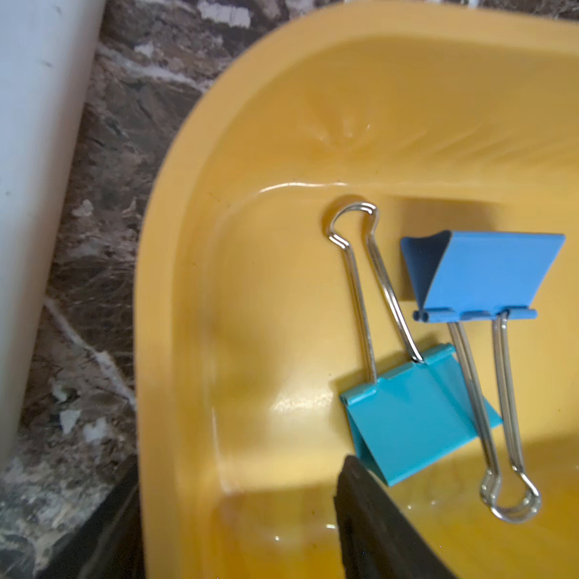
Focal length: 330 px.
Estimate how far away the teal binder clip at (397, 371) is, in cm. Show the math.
Real span ≈ 9.7 cm
Edges: (351, 204), (424, 466)
Span in pixels = √((424 - 351)² + (466 - 204)²) = 272 px
Distance from the camera = focal length · real span / span in pixels = 330 · 9.7 / 272 = 11.8 cm
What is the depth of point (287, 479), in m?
0.127
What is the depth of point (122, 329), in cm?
11.3
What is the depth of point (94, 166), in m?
0.107
